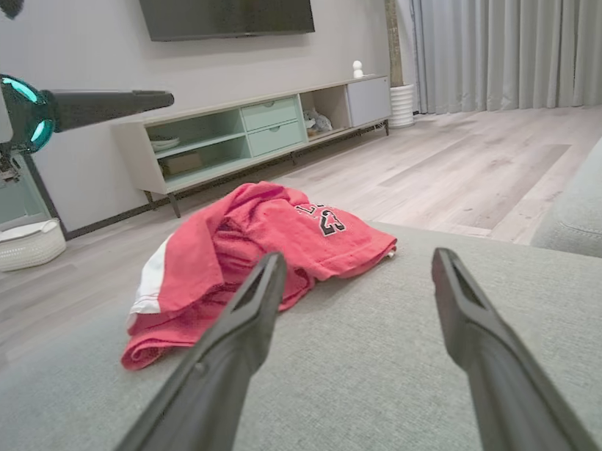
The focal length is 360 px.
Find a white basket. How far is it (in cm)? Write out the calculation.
Location: (23, 246)
Edges: (18, 226), (27, 268)
Span in the image = sqrt((27 - 18)^2 + (268 - 226)^2) = 43 px
Real span: about 19.5 cm
Depth = focal length * real span / span in the image = 360 * 19.5 / 43 = 163.3 cm
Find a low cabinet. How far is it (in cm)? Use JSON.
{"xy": [249, 136], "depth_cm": 214.2}
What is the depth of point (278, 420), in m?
0.223
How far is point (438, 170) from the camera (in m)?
1.971
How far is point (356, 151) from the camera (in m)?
2.778
